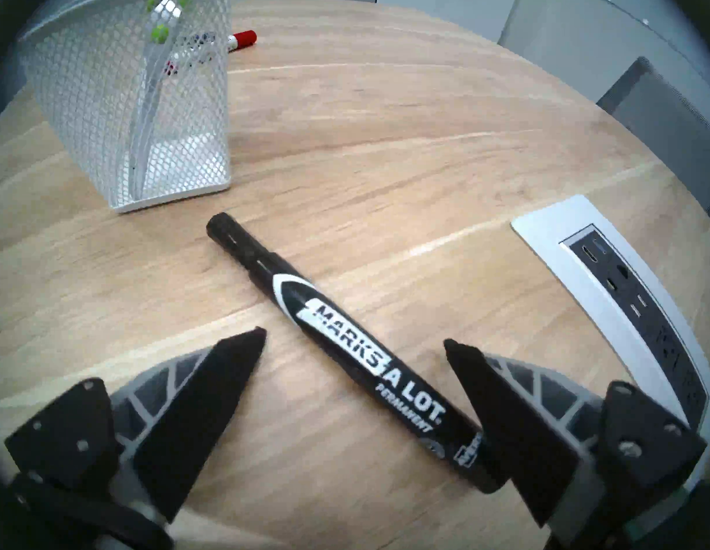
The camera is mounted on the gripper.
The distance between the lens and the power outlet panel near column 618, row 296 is 169 mm.
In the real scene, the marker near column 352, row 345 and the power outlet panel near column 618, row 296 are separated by 198 mm, point to point.
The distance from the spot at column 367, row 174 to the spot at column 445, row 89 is 218 mm.
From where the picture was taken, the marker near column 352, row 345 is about 101 mm away.
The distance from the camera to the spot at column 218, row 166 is 146 mm.
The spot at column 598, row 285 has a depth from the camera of 171 mm.
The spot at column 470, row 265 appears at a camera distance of 162 mm.
